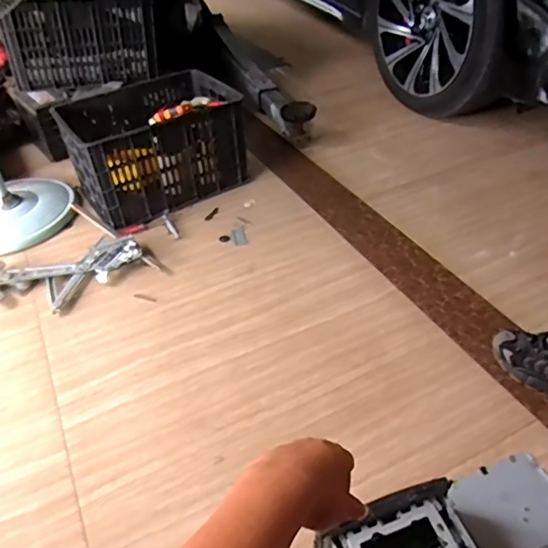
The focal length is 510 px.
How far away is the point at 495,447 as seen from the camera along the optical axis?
92.5cm

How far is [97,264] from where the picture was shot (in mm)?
1360

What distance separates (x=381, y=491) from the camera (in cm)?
86.3

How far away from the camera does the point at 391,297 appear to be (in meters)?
1.22

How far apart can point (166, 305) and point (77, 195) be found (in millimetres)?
626

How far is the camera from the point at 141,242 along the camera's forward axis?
4.768ft

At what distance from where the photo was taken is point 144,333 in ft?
3.92

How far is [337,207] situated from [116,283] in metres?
0.68

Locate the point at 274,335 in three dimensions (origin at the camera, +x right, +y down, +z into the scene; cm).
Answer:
(0.1, 14.2, 117.2)

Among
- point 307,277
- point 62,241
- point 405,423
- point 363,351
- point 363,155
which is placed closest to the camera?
point 405,423

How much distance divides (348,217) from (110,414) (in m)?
0.87

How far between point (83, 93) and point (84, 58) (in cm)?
11.9

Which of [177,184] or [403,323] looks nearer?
[403,323]

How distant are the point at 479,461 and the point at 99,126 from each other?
4.801ft

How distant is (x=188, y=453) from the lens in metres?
0.94

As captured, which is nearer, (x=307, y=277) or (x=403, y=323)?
(x=403, y=323)

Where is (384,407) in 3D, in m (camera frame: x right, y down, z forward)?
(0.209, 0.253, 0.969)

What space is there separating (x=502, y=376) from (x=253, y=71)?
5.178 feet

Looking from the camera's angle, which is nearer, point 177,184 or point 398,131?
point 177,184

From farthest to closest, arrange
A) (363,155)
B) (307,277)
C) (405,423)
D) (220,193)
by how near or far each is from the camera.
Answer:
(363,155) → (220,193) → (307,277) → (405,423)

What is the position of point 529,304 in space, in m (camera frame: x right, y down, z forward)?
(0.612, 0.073, 1.220)

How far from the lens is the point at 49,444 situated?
38.75 inches

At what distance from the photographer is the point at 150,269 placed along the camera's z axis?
4.460 ft
